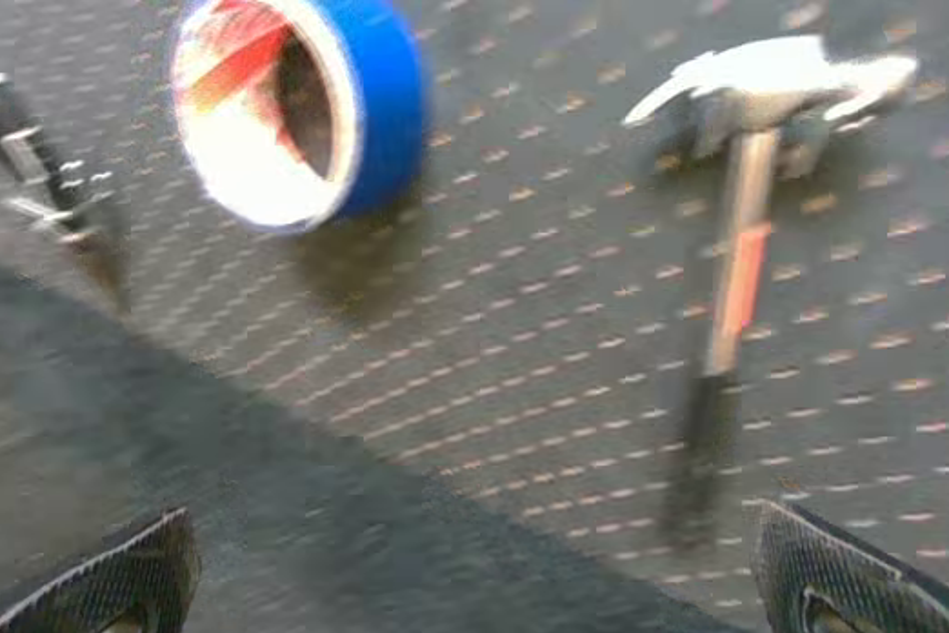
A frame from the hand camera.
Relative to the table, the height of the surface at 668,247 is 18.5 centimeters.
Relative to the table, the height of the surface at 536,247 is 16.9 centimeters.
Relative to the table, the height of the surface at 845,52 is 25.6 centimeters.
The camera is 28.5 centimeters above the table.
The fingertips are 20.1 centimeters off the table.
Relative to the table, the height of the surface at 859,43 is 25.8 centimeters.
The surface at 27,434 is 0.0 centimeters above the table.
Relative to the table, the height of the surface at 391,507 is 0.0 centimeters.
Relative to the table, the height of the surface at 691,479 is 8.6 centimeters.
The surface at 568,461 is 6.6 centimeters above the table.
